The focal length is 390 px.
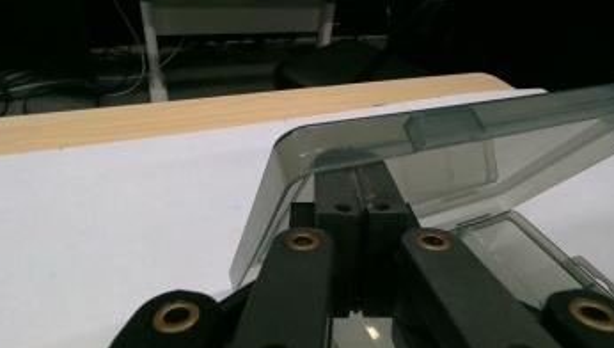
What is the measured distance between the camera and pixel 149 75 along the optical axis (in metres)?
1.602

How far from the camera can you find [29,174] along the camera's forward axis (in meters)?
0.300

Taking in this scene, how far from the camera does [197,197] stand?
299 mm

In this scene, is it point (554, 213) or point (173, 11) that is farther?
point (173, 11)

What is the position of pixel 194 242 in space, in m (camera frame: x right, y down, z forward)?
(-0.077, 0.047, 0.265)

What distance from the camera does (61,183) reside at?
29.6 centimetres

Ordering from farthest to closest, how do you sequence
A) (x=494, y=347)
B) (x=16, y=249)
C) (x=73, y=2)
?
(x=73, y=2)
(x=16, y=249)
(x=494, y=347)

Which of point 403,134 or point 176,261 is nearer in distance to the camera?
point 403,134

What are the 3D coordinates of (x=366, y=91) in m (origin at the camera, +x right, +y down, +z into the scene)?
(0.080, -0.111, 0.519)

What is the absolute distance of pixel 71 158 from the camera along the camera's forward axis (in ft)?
1.046

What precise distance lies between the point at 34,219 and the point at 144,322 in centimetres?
26.4

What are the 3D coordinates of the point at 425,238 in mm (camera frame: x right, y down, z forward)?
(22, 12, 72)

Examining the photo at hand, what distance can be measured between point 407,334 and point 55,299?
0.226 m

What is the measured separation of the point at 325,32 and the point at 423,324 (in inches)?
70.83

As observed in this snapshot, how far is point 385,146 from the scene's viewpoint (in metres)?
0.094

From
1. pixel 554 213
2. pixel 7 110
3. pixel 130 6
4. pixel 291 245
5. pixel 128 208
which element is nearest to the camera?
pixel 291 245

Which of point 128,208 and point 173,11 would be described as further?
point 173,11

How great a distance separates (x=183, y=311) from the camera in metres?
0.061

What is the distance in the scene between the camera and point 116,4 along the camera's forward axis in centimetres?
154.7

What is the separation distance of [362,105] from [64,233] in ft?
1.147

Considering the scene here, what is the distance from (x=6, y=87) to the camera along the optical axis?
4.988 feet

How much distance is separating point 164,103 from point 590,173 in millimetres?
463
